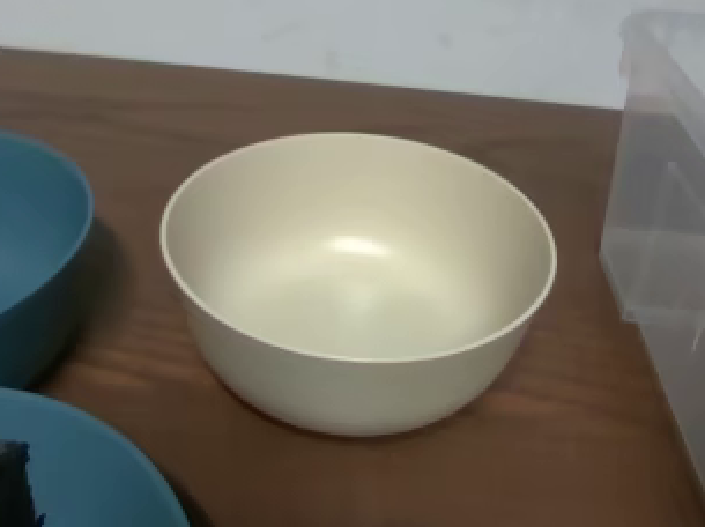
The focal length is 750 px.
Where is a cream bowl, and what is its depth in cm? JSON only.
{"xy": [359, 253], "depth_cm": 40.0}
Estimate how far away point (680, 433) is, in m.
0.32
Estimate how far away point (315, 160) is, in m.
0.39
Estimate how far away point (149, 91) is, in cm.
57.5
